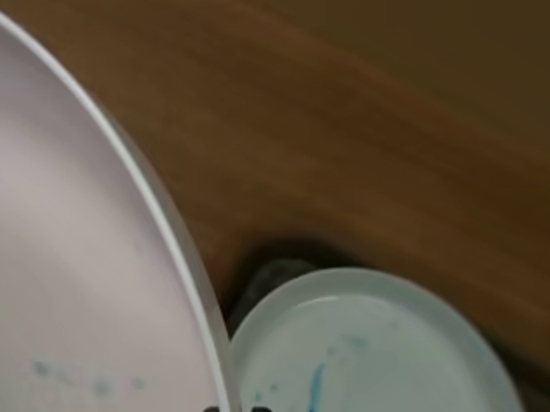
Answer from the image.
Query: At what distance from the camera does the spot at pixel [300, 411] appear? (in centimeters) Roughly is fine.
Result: 32 centimeters
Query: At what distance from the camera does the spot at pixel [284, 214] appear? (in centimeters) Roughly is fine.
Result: 40 centimeters
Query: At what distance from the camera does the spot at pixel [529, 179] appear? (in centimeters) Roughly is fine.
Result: 49 centimeters
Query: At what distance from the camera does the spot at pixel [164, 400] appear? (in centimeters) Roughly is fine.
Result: 11 centimeters
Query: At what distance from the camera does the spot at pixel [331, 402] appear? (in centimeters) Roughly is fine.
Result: 33 centimeters
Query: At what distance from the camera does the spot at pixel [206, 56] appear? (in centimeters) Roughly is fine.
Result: 46 centimeters
